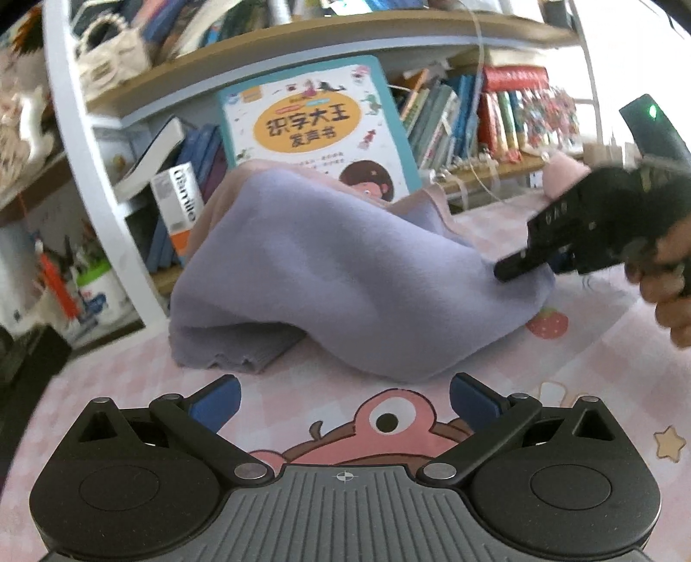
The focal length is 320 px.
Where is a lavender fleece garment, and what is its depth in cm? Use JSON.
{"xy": [399, 297], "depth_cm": 20.7}
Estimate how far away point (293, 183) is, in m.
0.213
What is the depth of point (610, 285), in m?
0.227
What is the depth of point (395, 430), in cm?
18.1
